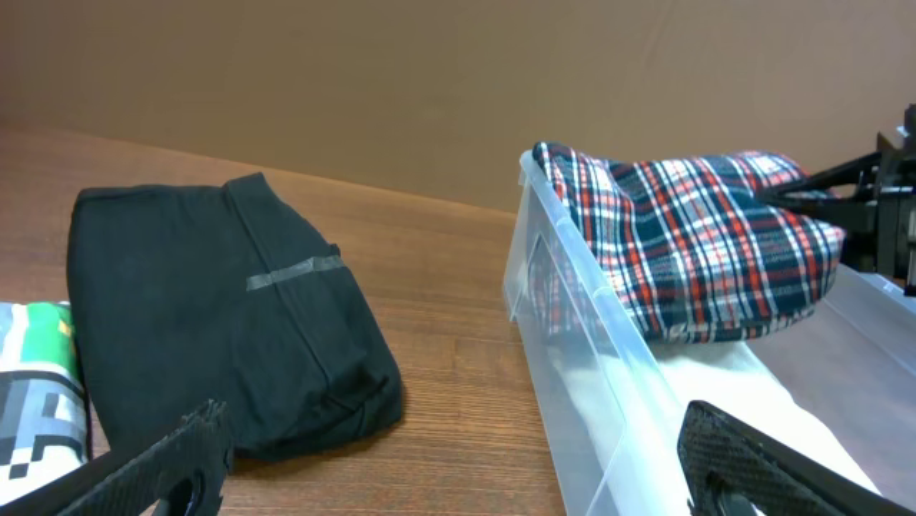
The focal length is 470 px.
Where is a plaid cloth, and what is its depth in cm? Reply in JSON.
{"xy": [717, 263], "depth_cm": 32.4}
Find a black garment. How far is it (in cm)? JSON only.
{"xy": [198, 331], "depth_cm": 27.6}
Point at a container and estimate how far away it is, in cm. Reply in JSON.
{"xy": [619, 371], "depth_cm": 20.3}
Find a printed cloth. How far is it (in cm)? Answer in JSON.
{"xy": [43, 399], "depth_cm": 22.9}
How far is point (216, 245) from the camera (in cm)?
33.7
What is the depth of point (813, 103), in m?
0.590
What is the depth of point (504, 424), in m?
0.322
